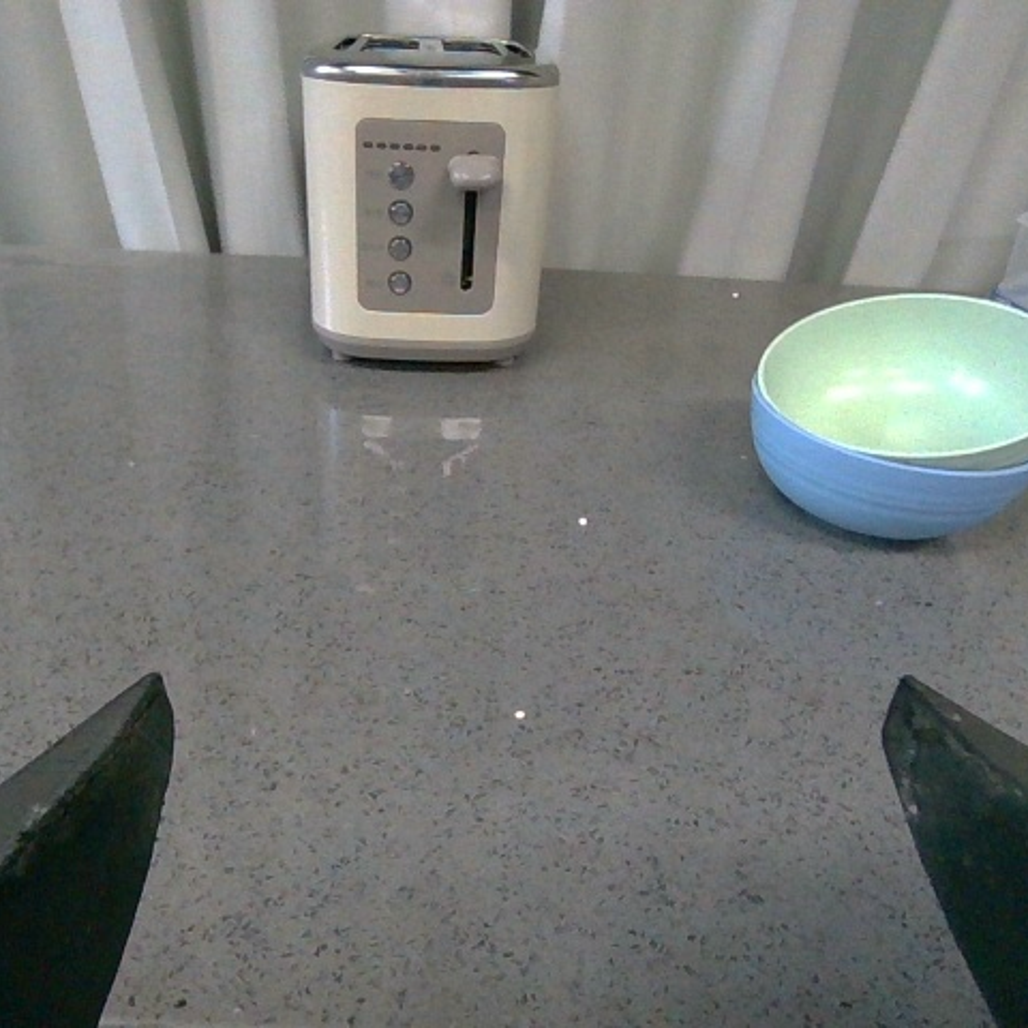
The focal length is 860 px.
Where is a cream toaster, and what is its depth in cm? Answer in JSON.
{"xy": [429, 129], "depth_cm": 47.4}
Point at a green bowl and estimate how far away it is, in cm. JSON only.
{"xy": [928, 380], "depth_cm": 44.1}
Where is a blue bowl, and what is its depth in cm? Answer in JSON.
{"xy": [866, 493], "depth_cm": 36.9}
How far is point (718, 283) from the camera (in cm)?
78.1
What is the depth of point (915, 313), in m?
0.430
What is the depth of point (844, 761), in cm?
29.0
